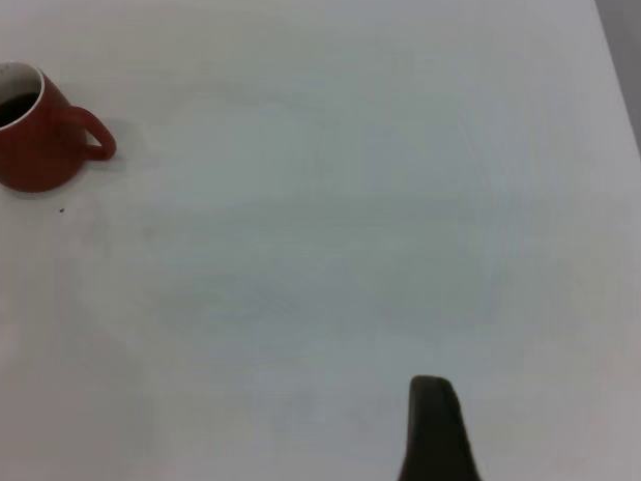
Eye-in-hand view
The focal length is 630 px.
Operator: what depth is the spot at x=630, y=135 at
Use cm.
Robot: 58.3cm.
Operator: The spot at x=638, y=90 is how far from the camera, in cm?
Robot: 79.0cm.
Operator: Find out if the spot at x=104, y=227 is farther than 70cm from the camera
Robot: No.
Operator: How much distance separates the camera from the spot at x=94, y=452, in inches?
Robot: 18.2in.
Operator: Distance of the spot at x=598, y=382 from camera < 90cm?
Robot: Yes.
